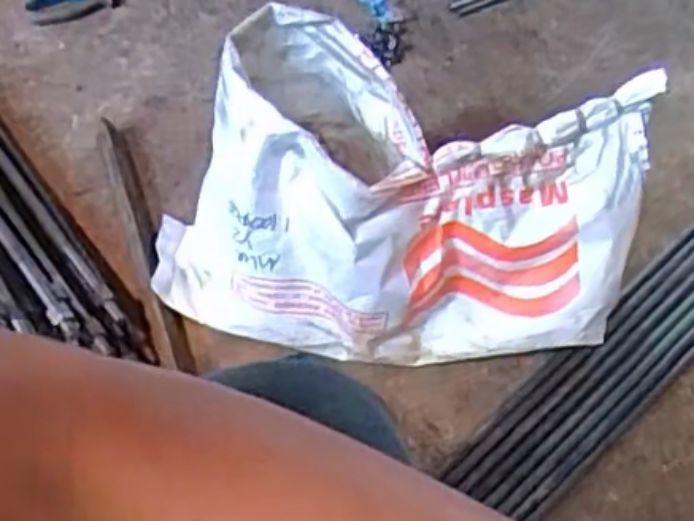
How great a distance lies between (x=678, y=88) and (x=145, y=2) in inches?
28.88

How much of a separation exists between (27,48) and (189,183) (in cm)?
32.9

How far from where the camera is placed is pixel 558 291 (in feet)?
2.842

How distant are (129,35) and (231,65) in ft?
1.655

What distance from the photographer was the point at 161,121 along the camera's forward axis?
1.147m

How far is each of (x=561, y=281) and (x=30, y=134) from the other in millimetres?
668

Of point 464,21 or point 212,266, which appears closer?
point 212,266

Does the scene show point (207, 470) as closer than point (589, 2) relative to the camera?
Yes

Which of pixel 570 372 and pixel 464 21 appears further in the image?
pixel 464 21

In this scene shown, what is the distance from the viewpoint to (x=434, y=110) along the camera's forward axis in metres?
1.189

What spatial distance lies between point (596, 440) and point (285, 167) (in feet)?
1.335

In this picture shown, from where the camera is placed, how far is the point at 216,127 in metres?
0.800

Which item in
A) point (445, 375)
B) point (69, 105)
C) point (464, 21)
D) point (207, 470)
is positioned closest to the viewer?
point (207, 470)

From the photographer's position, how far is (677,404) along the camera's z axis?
2.941 ft

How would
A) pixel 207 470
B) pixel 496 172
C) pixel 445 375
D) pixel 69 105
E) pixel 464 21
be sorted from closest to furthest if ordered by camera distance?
1. pixel 207 470
2. pixel 496 172
3. pixel 445 375
4. pixel 69 105
5. pixel 464 21

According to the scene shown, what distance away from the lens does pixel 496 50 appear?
122.8cm

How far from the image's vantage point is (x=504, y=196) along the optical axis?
833 mm

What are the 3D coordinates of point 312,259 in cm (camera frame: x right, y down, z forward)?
(-3.2, -0.1, 81.6)

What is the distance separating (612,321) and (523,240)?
0.543ft

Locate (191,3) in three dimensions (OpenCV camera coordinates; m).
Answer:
(-0.217, -0.359, 1.260)

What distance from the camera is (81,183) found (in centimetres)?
107.2

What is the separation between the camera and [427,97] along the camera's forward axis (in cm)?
118.5

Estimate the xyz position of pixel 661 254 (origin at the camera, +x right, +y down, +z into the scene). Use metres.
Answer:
(0.359, -0.006, 1.006)
